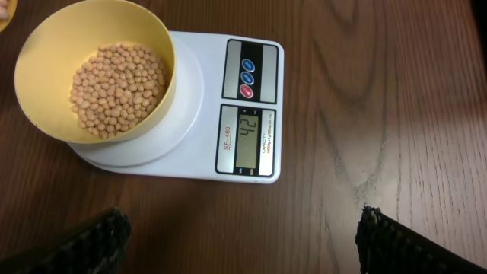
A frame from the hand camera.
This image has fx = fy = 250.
In the wrist camera view, aligning the jaws with the yellow bowl seen at (68,38) takes a move of 15.0 centimetres to the left and 5.6 centimetres up.
Distance from the claw tips to the white scale seen at (247,114) is estimated at 16.0 centimetres.
The remaining forward travel before the fingers are even with the yellow bowl seen at (68,38) is 15.3 centimetres.
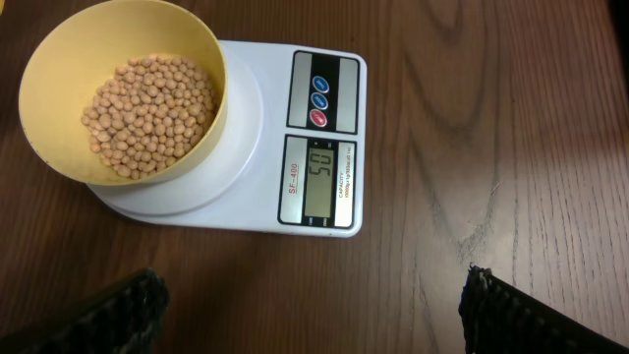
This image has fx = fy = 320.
In the wrist camera view, aligning the jaws with the grains seen at (148,113) takes a move of 11.4 centimetres to the left and 1.6 centimetres up.
Distance from the claw tips to the bowl seen at (80,49) is estimated at 22.1 centimetres.
The remaining forward travel before the fingers are even with the grains seen at (148,113) is 14.3 centimetres.
